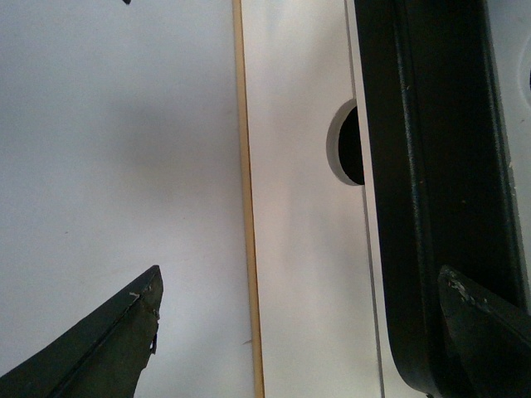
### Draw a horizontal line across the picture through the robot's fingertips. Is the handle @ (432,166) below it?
no

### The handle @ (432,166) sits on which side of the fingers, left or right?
right

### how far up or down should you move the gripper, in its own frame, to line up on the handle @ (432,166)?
up by 3.4 cm

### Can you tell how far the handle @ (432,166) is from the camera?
8.8 cm

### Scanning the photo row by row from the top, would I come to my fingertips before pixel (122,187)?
no

